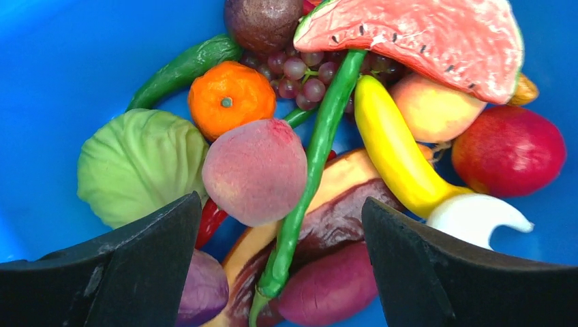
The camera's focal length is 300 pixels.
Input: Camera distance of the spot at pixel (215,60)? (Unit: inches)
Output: 9.6 in
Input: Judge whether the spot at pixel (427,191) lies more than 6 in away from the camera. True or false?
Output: True
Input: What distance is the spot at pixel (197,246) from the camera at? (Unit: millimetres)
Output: 241 mm
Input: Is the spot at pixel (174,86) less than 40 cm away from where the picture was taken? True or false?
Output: True
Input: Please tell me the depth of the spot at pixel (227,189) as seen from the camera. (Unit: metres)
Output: 0.173 m
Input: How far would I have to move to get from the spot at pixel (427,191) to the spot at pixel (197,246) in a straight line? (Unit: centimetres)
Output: 18.7 cm
